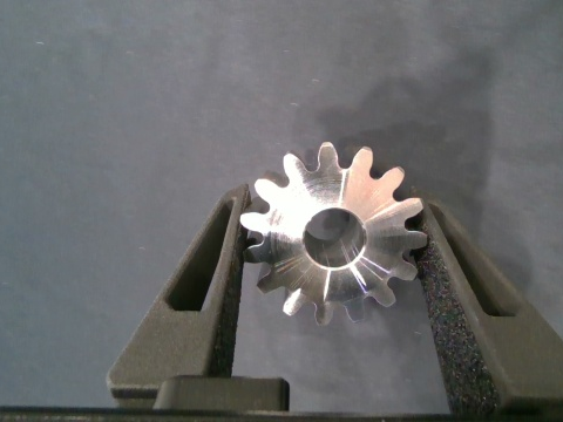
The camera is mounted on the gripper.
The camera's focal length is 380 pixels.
Q1. Is pixel [309, 288] farther from the camera than pixel [279, 101]? Return JSON.
A1. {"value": false}

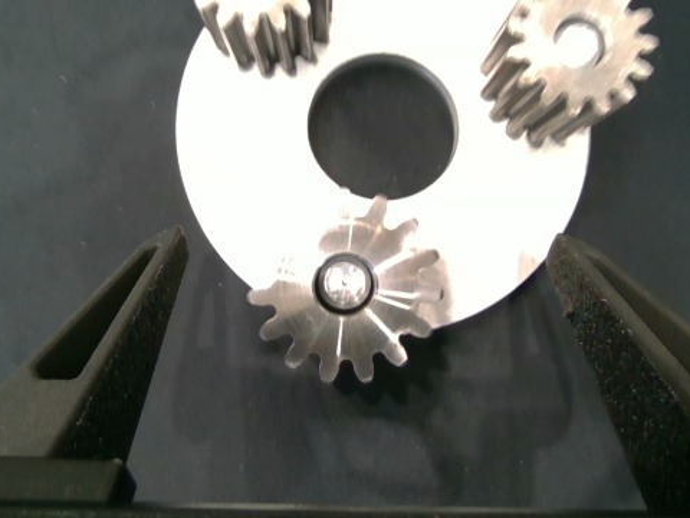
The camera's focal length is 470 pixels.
Q2. Is the silver star-toothed larger gear near [352, 294] farther from the camera than pixel [281, 238]? Return JSON.
A2. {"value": false}

